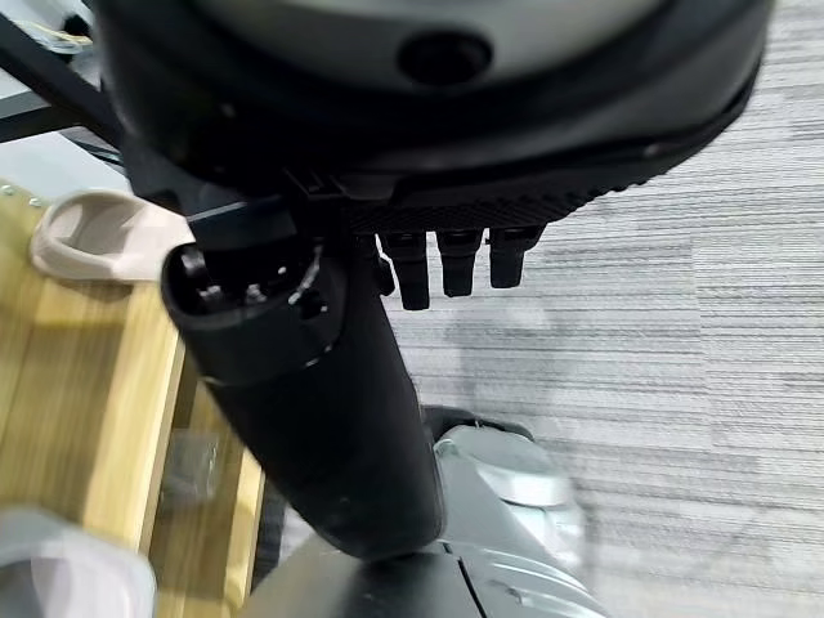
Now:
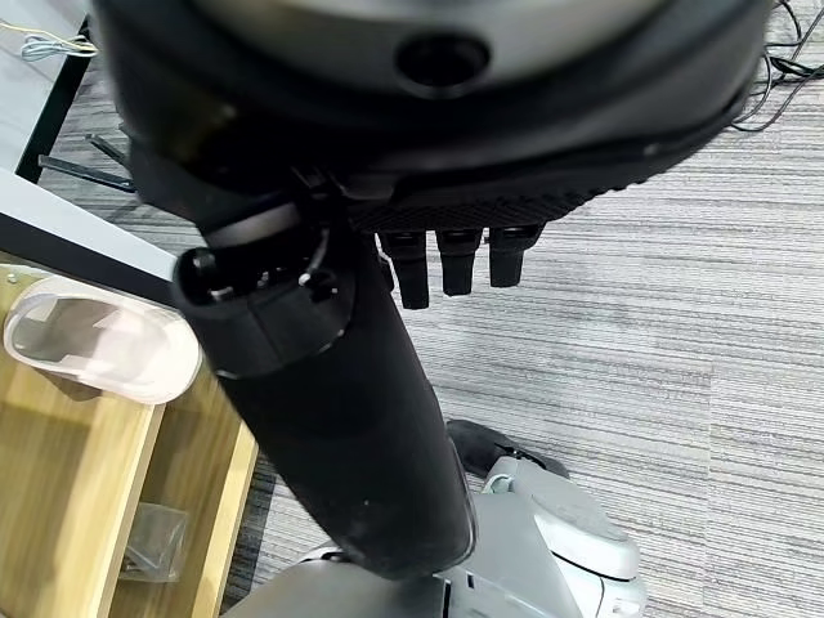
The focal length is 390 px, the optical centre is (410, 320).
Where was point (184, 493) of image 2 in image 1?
[213, 416]
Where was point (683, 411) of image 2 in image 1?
[674, 282]
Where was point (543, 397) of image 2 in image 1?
[545, 290]
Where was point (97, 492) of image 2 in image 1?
[137, 378]
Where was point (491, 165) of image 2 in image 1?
on the gripper
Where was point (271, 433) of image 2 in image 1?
on the gripper
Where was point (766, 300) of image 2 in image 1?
[735, 175]
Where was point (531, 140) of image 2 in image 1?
on the gripper
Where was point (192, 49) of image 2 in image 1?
on the gripper
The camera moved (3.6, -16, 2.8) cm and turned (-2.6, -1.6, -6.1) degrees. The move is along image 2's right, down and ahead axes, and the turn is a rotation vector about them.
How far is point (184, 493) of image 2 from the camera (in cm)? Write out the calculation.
In image 1: (213, 416)
Lens distortion: small
With the camera's turn undone = (213, 416) rotated by (2.6, 1.6, 6.1) degrees = (220, 376)
Disparity in y = 376 - 493 = -117 px
Pixels from centre = 376 - 320 = 56 px
Depth = (focal length * move down - pixels from centre * move ahead) / disparity = (390 * (-16) - 56 * 2.8) / (-117) = (-6240 - 156.8) / (-117) = -6396.8 / (-117) = 54.7 cm
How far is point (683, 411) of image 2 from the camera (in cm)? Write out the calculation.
In image 1: (674, 282)
Lens distortion: small
With the camera's turn undone = (674, 282) rotated by (2.6, 1.6, 6.1) degrees = (695, 293)
Disparity in y = 293 - 411 = -118 px
Pixels from centre = 293 - 320 = -27 px
Depth = (focal length * move down - pixels from centre * move ahead) / disparity = (390 * (-16) - (-27) * 2.8) / (-118) = (-6240 - (-75.6)) / (-118) = -6164.4 / (-118) = 52.2 cm
